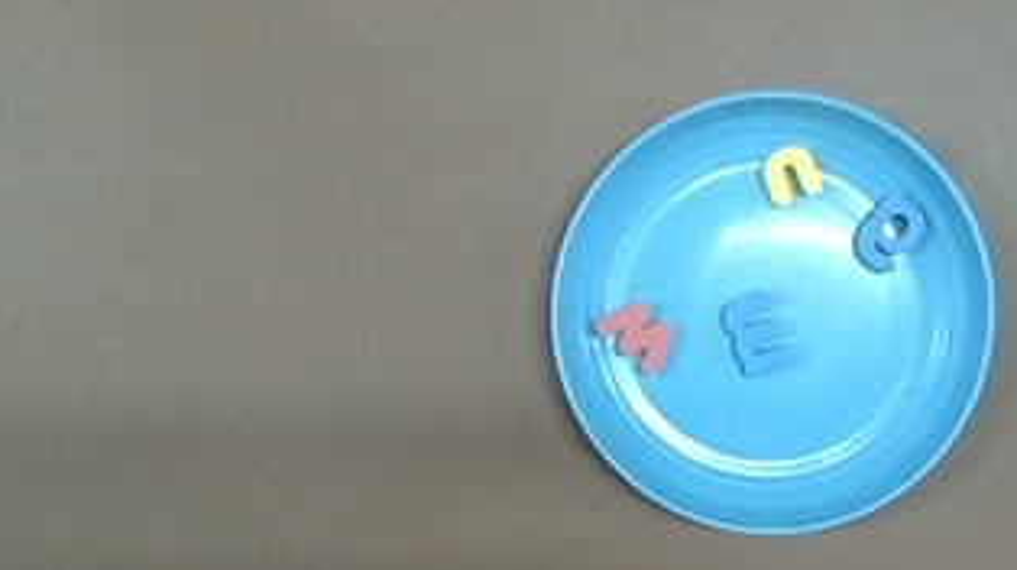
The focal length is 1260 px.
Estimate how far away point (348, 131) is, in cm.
58.1
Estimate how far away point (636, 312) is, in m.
0.576
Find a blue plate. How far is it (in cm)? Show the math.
Position in the image: (772, 283)
Endpoints: (552, 312), (992, 312)
Size in pixels = 992 − 552 = 440 px
Actual size ≈ 19.8 cm
Distance = focal length × actual size ÷ size in pixels = 1260 × 19.8 ÷ 440 = 56.7 cm
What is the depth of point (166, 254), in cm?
58.8
